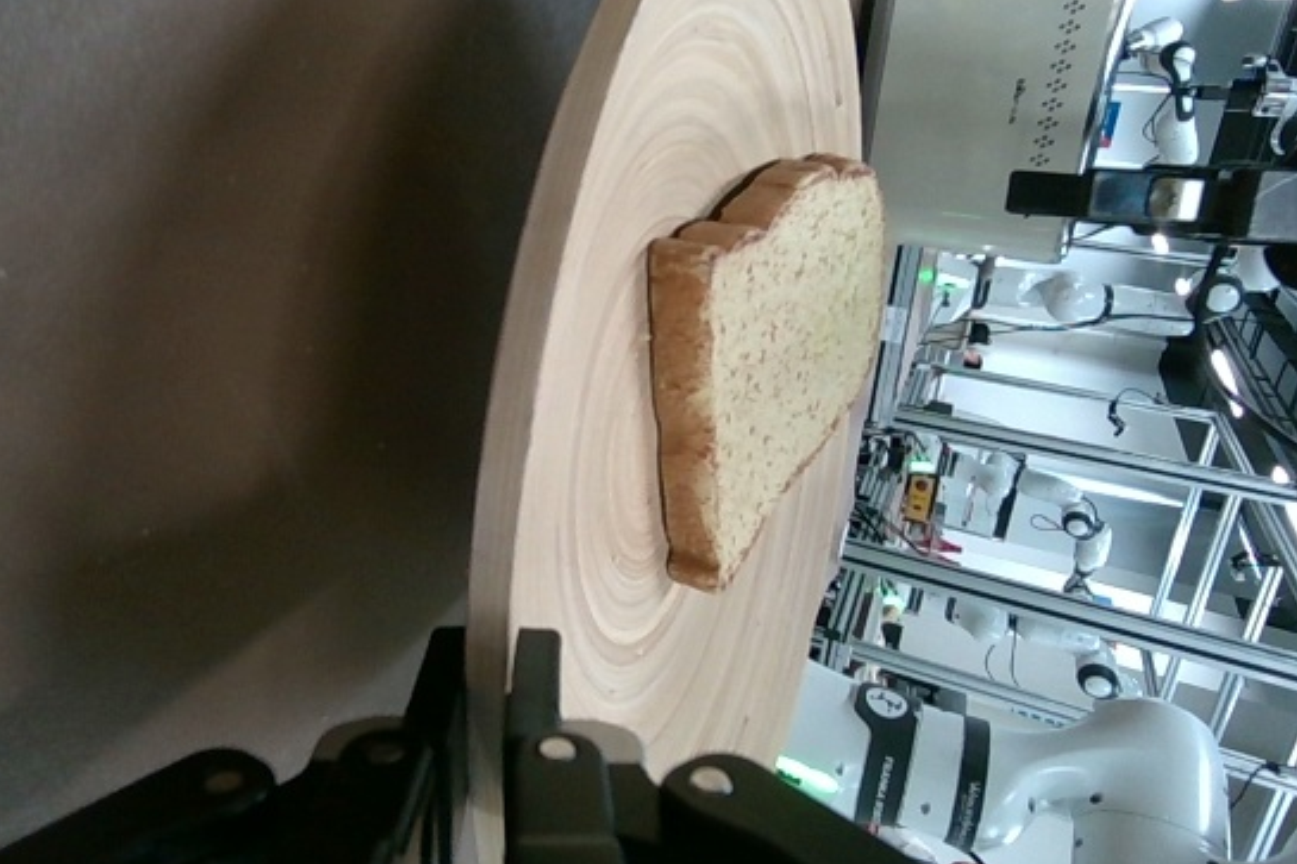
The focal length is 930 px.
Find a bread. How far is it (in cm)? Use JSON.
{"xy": [762, 289], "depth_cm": 22.8}
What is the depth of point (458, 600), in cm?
26.4
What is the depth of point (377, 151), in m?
0.19
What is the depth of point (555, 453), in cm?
17.4
